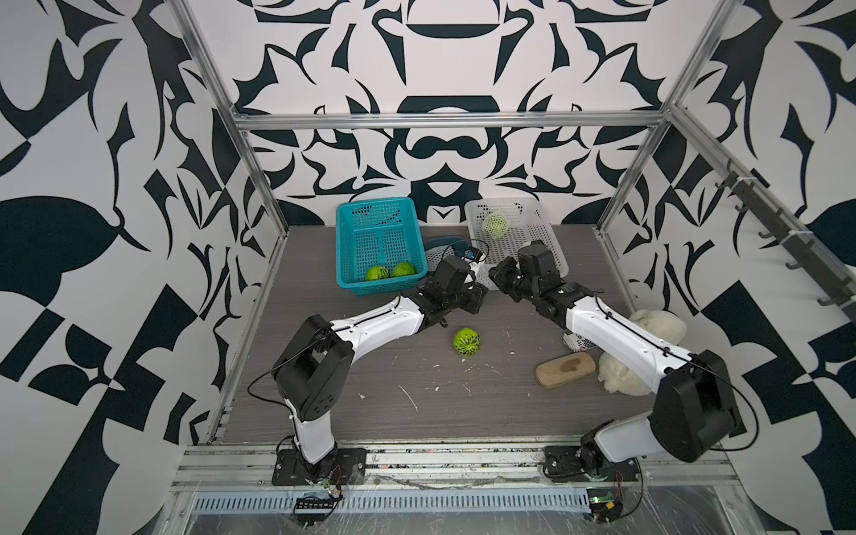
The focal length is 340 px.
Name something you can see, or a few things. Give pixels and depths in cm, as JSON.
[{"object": "green custard apple", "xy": [466, 342], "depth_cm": 88.0}, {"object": "white foam net sleeve", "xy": [495, 224], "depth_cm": 112.8}, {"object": "green custard apple sleeved", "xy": [495, 226], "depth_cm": 113.1}, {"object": "tan sponge block", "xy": [549, 372], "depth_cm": 86.1}, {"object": "teal perforated plastic basket", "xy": [370, 233], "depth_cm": 120.1}]
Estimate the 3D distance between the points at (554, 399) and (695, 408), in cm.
45.1
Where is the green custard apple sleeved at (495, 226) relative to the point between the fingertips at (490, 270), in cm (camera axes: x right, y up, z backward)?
6.4, 14.1, -26.4
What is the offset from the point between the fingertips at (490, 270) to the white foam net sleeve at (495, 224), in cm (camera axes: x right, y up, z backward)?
6.3, 14.5, -26.1
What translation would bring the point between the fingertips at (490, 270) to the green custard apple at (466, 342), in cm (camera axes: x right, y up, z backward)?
-6.0, -18.8, -1.3
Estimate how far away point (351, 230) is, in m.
1.190
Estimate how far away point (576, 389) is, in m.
0.863
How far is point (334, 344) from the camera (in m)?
0.502
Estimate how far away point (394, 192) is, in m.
1.156
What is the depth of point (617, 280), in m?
1.111
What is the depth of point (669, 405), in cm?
43.7
